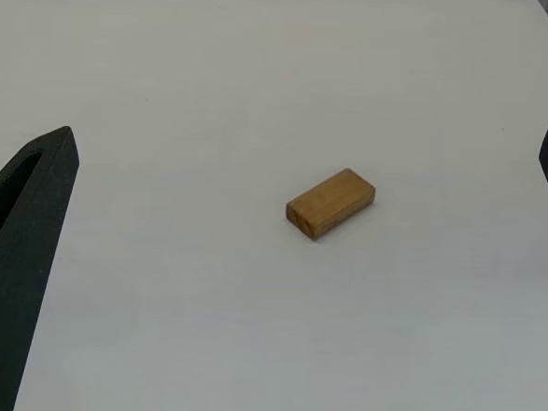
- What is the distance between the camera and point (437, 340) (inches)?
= 14.7
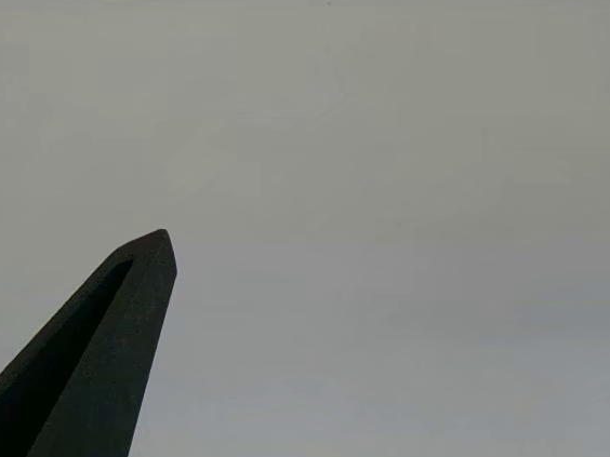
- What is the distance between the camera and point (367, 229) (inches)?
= 18.1
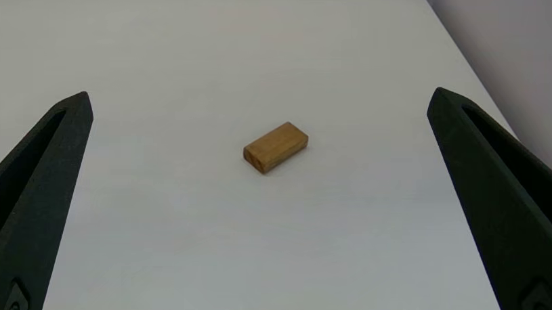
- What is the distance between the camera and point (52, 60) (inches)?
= 21.3
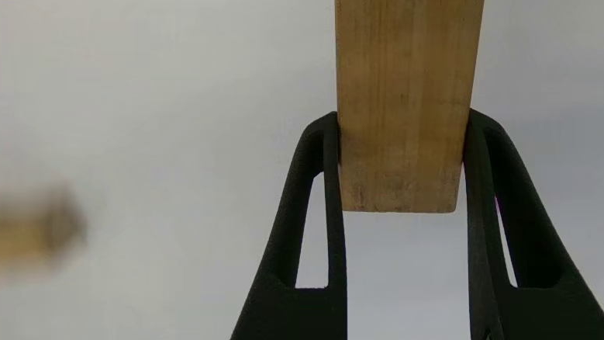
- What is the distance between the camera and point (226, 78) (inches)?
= 10.9
